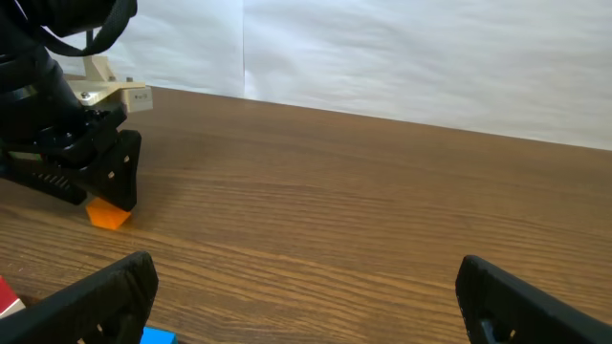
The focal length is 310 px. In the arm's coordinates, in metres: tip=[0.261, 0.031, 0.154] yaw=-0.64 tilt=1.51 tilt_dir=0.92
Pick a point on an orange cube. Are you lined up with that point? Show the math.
Orange cube: at (107, 216)
Where the gripper would land if lowered vertically: below the picture
Gap right in the picture ≈ -0.194 m
Gap up in the picture ≈ 0.176 m
Picture right, in the arm's axes = (cos(yaw), sin(yaw)) = (cos(-0.64), sin(-0.64)) = (0.802, -0.597)
Picture up, in the arm's axes = (-sin(yaw), cos(yaw)) = (0.597, 0.802)
Move = gap right × picture right + gap up × picture up = -0.194 × (0.802, -0.597) + 0.176 × (0.597, 0.802) = (-0.051, 0.257) m
Target = tip + move = (0.261, 0.031) + (-0.051, 0.257) = (0.210, 0.288) m
Length of the move = √((-0.051)² + 0.257²) = 0.262 m
Lined up (within 0.02 m)? 0.262 ≥ 0.02, so no
